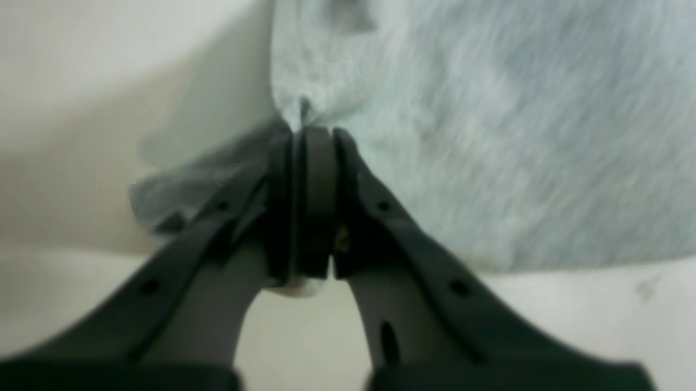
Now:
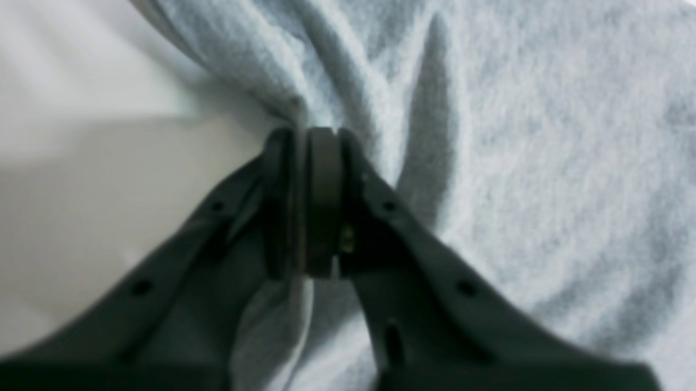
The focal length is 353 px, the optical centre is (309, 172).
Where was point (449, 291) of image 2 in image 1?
on the gripper
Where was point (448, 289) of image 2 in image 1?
on the gripper
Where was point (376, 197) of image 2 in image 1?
on the gripper
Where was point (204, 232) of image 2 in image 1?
on the gripper
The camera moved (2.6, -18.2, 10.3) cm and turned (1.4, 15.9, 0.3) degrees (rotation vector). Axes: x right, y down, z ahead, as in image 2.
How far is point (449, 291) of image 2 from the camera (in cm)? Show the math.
Match in image 1: it moves with the camera, so can't triangulate
Estimated depth ≈ 6.1 cm
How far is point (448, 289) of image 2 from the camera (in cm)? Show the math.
Match in image 1: it moves with the camera, so can't triangulate
Estimated depth ≈ 6.2 cm
